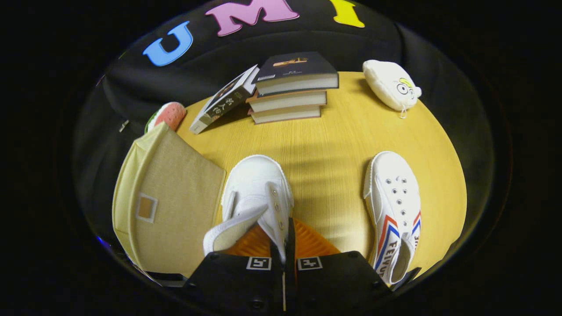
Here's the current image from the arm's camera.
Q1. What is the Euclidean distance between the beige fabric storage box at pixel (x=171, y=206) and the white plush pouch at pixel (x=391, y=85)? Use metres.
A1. 0.507 meters

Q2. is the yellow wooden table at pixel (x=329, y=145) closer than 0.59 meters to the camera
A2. Yep

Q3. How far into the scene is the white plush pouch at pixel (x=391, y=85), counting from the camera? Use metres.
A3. 0.220 meters

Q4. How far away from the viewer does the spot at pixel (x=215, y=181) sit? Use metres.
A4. 0.255 meters

